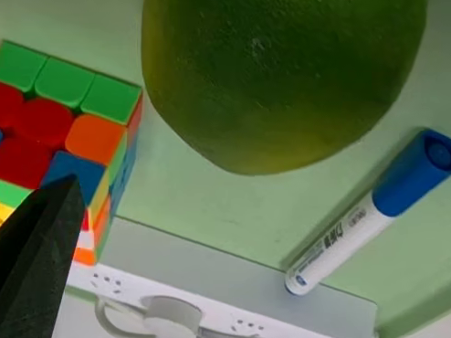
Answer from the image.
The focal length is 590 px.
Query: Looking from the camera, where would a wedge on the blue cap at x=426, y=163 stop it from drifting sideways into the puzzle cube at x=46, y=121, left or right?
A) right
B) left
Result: B
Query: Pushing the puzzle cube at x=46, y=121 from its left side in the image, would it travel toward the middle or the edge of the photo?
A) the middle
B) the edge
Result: A
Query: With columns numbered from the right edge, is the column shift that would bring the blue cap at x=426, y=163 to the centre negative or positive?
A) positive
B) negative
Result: A
